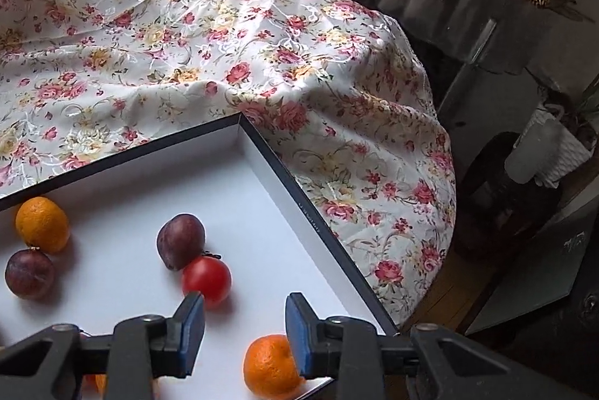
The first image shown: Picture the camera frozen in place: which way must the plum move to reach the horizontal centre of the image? Right
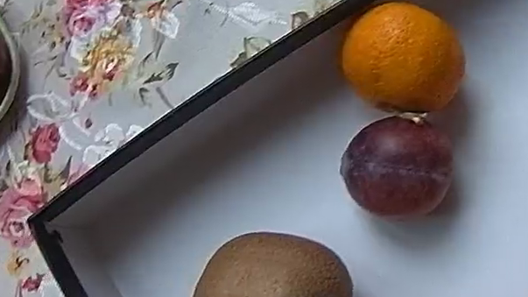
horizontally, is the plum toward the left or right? Right
